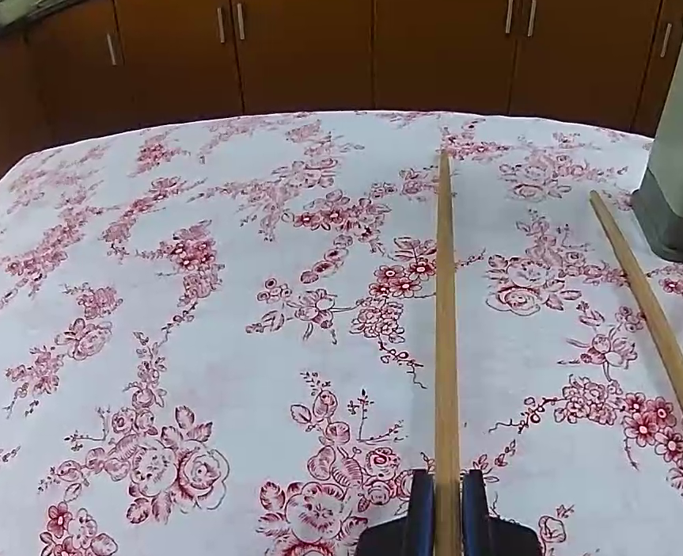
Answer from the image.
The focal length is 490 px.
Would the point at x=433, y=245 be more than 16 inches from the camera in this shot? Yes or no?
no
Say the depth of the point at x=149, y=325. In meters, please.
approx. 0.182 meters
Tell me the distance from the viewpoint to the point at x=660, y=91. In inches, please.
approx. 43.8 inches
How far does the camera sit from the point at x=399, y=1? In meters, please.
approx. 1.121 meters
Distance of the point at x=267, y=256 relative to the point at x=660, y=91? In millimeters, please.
approx. 1395 millimeters
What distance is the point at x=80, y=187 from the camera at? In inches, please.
approx. 11.3 inches
